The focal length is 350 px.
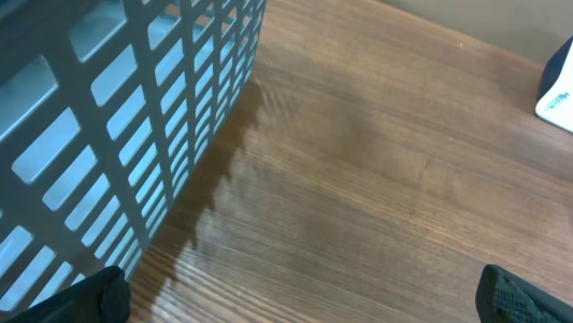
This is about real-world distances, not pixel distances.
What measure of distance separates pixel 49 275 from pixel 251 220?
7.89 inches

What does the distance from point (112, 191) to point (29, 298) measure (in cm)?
5.3

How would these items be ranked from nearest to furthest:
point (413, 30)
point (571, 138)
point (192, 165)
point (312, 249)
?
point (192, 165) → point (312, 249) → point (571, 138) → point (413, 30)

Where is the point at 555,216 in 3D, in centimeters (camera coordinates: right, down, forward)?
(31.0, 6.4, 38.3)

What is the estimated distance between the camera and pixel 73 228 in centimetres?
15.2

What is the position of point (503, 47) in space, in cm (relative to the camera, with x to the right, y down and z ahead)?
(36.4, -19.0, 56.2)

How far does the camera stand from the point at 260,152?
38.3 cm

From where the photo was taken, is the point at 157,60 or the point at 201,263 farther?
the point at 201,263

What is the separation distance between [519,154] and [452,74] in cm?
14.7

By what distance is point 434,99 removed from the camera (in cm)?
46.3

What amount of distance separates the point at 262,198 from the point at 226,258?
0.069 m

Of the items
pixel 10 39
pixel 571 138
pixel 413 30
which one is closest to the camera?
pixel 10 39

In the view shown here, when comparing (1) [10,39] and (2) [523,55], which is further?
(2) [523,55]

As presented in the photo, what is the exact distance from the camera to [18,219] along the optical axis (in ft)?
0.383

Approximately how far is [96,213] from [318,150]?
0.861 ft

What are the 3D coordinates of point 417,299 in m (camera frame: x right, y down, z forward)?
(0.122, 0.128, 0.315)

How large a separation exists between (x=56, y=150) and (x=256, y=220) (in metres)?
0.231

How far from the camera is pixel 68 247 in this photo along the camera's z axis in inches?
6.04

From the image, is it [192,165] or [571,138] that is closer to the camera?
[192,165]

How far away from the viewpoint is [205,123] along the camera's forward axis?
11.27 inches

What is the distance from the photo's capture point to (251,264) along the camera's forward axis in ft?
1.037

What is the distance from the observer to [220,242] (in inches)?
12.74

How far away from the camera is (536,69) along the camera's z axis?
53.1 centimetres
